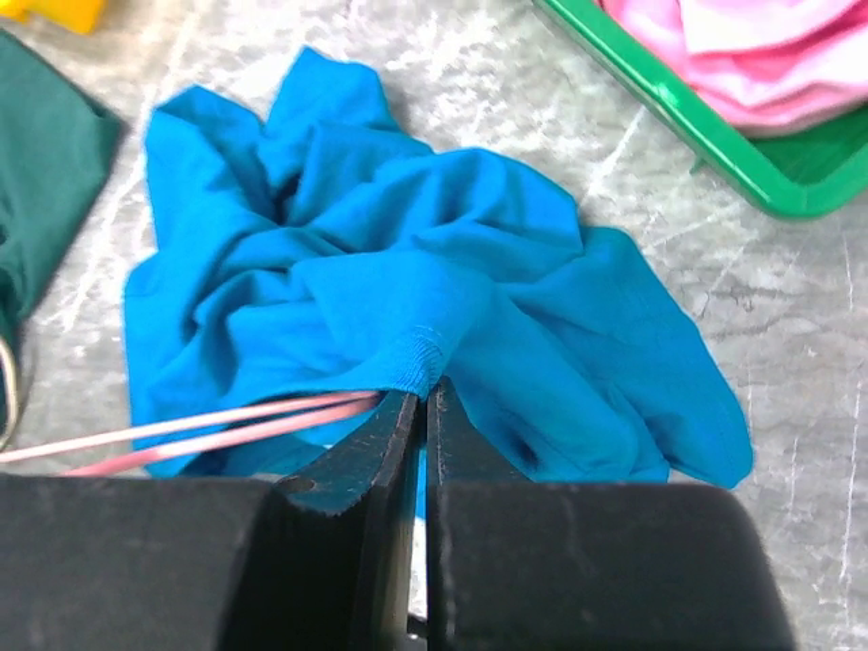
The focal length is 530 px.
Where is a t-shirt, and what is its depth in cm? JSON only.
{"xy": [422, 357], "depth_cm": 14.0}
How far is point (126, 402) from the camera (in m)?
0.363
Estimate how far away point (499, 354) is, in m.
0.178
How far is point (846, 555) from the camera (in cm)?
23.5
